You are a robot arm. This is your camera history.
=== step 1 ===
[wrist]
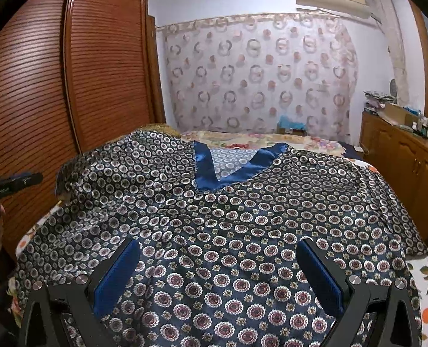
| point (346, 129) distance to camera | 64.5 in. |
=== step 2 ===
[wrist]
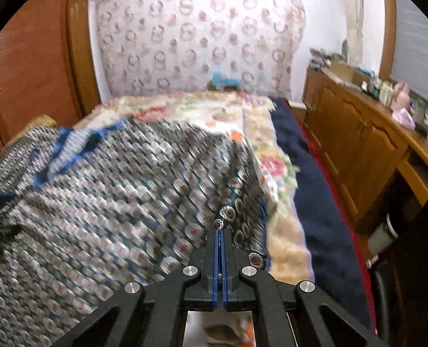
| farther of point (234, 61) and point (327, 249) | Point (234, 61). |
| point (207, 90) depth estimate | 72.0 in. |
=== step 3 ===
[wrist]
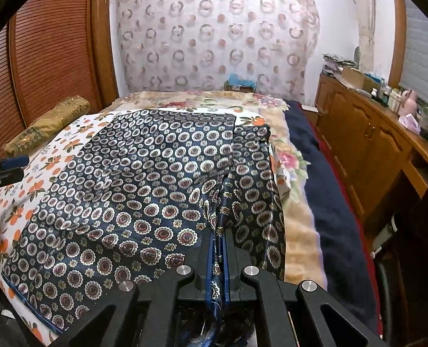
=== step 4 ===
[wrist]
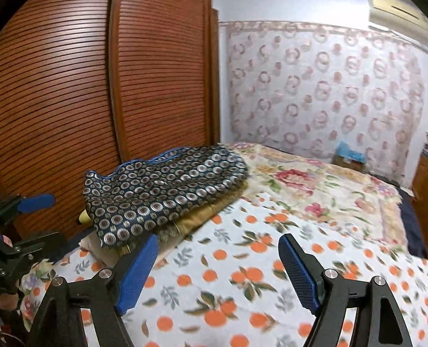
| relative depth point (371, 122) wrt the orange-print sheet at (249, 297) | 42.8 in. |
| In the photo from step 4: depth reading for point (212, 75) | 49.3 in. |
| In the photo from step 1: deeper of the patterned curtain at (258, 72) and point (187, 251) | The patterned curtain at (258, 72). |
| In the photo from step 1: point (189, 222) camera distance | 9.1 in. |
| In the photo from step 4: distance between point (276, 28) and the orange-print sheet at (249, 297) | 83.4 in. |
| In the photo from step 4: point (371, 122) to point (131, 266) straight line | 78.4 in. |
